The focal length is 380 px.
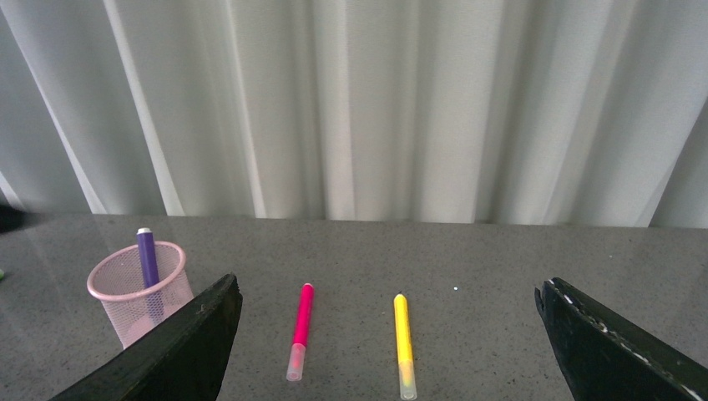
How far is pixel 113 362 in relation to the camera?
0.07m

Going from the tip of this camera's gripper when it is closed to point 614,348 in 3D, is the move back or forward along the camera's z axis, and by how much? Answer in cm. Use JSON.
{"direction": "back", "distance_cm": 2.7}

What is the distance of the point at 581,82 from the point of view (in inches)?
20.15

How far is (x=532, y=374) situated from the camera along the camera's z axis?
1.245 ft

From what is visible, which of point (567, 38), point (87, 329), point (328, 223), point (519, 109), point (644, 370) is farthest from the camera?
point (328, 223)

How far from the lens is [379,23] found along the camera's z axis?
50.1 cm

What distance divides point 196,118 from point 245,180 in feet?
0.42

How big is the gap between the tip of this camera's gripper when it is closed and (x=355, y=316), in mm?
374

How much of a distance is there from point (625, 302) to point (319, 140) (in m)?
0.48

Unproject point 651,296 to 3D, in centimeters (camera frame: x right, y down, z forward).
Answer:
(38.6, 11.5, 48.1)

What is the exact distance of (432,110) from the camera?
570 mm

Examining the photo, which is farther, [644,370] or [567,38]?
[567,38]

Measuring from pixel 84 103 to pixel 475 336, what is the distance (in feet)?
2.15

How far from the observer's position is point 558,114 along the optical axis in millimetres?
544

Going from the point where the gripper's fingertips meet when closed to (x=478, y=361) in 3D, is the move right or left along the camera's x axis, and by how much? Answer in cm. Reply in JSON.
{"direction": "right", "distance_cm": 12.5}

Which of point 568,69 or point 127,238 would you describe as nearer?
point 568,69

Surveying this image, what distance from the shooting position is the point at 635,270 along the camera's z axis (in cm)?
52.9

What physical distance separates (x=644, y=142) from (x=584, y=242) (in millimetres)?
172

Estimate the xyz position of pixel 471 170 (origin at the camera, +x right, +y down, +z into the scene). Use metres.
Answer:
(0.187, -0.058, 0.598)

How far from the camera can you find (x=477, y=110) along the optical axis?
542mm

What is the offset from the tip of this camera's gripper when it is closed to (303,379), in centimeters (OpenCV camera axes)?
(-5.7, 15.1, 27.9)

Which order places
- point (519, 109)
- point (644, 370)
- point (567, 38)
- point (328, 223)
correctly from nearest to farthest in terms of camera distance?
point (644, 370)
point (567, 38)
point (519, 109)
point (328, 223)

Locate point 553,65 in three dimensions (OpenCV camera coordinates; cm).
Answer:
(28.0, -19.6, 52.0)

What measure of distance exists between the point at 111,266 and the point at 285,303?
19.7 centimetres

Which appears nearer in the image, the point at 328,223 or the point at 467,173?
the point at 467,173

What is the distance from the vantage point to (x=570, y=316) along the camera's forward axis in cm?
8.5

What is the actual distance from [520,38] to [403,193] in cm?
29.4
